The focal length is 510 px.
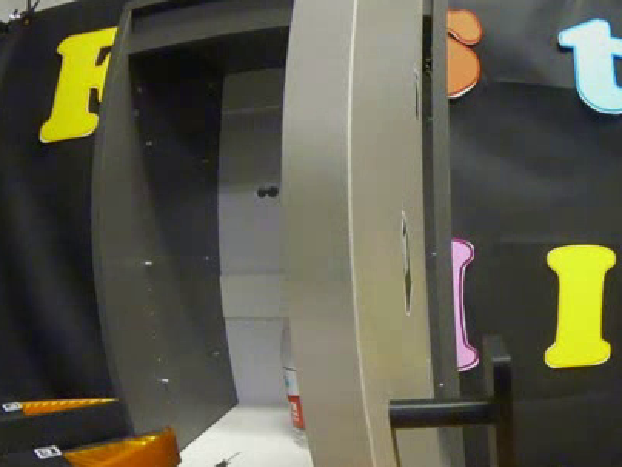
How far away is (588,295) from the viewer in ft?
2.945

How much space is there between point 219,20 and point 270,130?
0.924 ft

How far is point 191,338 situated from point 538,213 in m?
0.711

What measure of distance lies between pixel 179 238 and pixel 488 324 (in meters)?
0.642

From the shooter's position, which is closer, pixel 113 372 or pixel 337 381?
pixel 337 381

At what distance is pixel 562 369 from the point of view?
90.9 cm

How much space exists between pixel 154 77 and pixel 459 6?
0.712m

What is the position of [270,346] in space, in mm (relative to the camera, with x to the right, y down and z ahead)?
(-70, 191, 749)

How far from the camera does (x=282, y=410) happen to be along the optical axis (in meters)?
0.724

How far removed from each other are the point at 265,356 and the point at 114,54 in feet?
1.718

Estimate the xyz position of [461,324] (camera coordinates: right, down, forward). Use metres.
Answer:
(0.301, 0.212, 0.959)

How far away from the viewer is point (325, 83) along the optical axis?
0.422ft

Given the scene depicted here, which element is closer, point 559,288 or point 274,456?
point 274,456

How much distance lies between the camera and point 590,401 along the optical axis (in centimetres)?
89.2

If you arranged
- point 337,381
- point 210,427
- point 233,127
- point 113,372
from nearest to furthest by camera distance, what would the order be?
point 337,381 → point 113,372 → point 210,427 → point 233,127

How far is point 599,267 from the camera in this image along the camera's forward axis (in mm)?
893

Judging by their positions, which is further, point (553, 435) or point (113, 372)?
point (553, 435)

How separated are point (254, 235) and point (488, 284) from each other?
49.4 centimetres

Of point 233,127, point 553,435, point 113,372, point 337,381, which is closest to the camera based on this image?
point 337,381

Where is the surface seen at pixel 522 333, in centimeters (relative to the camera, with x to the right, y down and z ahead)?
(42.8, 23.8, 93.1)

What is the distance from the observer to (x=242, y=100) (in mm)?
785

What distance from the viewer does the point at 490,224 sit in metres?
0.945

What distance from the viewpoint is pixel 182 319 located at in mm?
658
